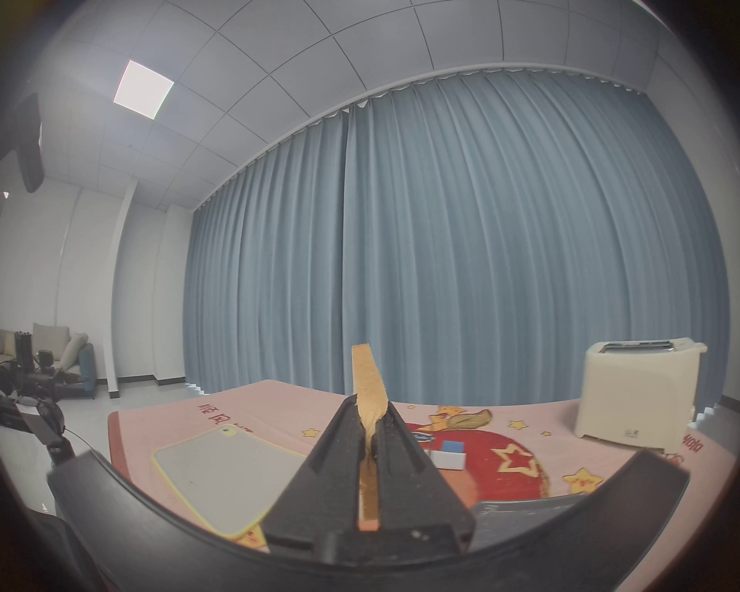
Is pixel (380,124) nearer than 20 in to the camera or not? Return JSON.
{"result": false}
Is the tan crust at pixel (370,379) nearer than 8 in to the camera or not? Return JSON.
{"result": true}
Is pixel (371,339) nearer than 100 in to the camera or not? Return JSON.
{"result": true}
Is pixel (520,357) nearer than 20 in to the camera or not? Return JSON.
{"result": false}
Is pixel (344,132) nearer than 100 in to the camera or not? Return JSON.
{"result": true}
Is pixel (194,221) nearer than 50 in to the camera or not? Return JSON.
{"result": false}
